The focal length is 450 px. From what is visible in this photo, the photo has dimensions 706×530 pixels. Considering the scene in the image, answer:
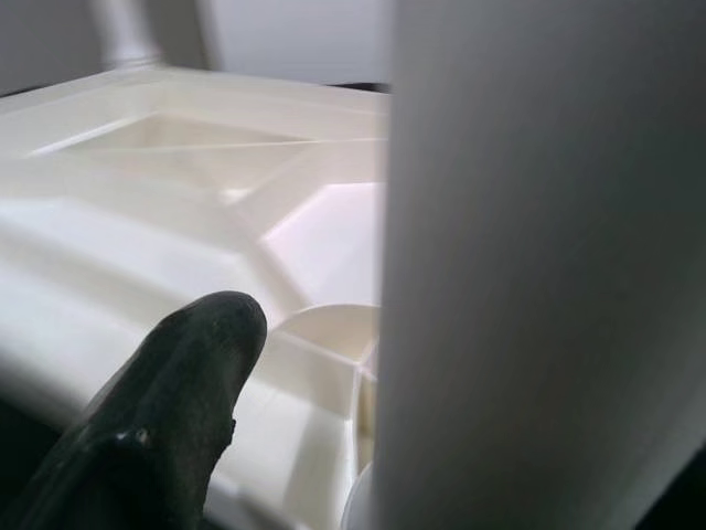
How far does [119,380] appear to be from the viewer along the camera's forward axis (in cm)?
6.4

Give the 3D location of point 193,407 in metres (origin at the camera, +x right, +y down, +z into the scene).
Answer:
(-0.023, 0.022, 0.064)

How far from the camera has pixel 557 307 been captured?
0.185ft

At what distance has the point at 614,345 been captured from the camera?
5.8 cm

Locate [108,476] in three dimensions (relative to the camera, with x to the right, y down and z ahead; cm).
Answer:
(-3.1, 2.7, 5.5)

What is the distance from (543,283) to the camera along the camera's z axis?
0.056 m

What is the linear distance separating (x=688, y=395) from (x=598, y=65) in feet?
0.160

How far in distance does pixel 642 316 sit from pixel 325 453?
3.27 inches

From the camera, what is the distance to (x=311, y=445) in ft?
0.380

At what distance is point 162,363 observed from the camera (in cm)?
6.5

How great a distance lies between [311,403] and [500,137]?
0.093 meters

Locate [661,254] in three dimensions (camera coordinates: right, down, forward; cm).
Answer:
(3.7, -0.1, 5.3)

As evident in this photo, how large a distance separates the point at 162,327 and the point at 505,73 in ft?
0.210

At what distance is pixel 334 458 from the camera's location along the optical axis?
0.363 ft

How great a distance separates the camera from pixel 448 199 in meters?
0.061

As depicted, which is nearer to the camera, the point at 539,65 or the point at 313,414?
the point at 539,65

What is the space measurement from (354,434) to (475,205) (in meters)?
0.078

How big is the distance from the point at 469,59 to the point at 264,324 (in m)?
0.060

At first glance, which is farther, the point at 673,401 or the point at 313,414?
the point at 313,414

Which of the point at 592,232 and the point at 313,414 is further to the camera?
the point at 313,414

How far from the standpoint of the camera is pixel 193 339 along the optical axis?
7.1 cm
